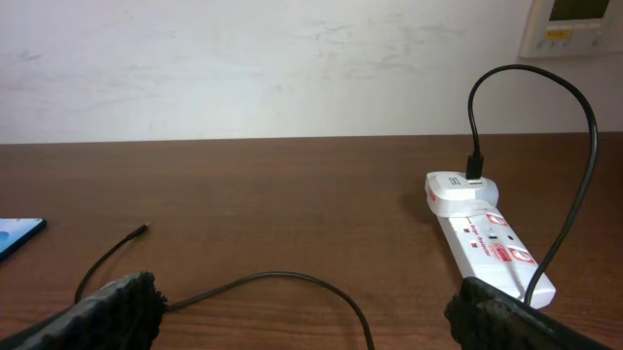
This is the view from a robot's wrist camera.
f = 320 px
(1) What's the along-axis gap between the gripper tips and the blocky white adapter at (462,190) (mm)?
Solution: 231mm.
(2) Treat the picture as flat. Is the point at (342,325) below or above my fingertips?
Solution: Below.
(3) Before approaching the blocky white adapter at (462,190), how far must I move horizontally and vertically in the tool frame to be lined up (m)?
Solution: 0.16m to the right, 0.09m down.
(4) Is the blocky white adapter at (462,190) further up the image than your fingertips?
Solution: Yes.
